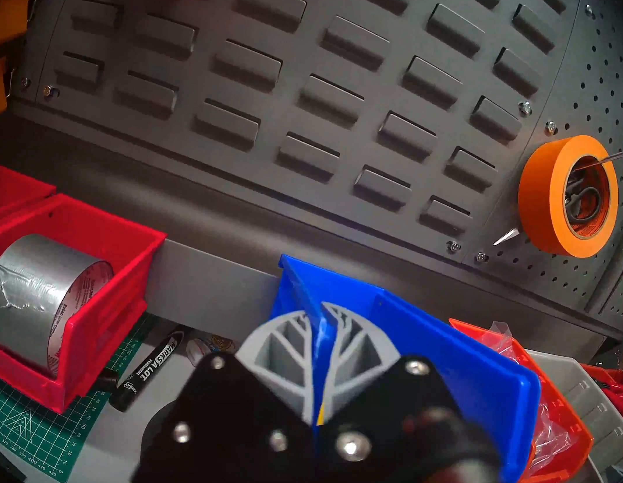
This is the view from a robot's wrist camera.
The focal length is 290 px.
Please verify whether the lens is less than 9cm from the spot at 445,33. Yes or no?

No

Please verify whether the lens is less than 4.3cm from the spot at 252,384. Yes or no?

No

Please verify whether the lens is less than 6cm from the spot at 340,334. Yes or no?

No

Please verify whether the lens is less than 30cm from the spot at 310,15. Yes or no?

Yes

Please verify whether the lens is less than 10cm from the spot at 266,30. Yes or no?

No

Please verify whether the lens is less than 10cm from the spot at 394,421. Yes or no?

Yes

Looking at this photo, what's the depth of the spot at 414,263?

29.2cm

